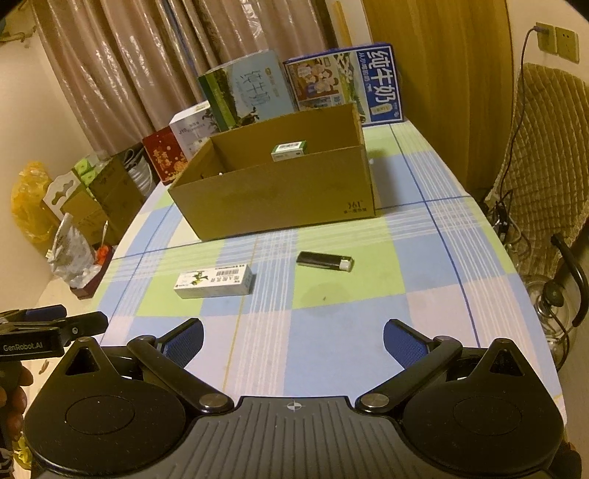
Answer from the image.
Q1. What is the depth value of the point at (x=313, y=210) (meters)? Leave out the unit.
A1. 0.431

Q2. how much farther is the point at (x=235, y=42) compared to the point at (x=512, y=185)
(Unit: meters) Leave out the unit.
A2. 0.489

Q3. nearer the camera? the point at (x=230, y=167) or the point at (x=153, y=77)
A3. point at (x=230, y=167)

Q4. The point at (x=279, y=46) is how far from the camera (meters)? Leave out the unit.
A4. 1.183

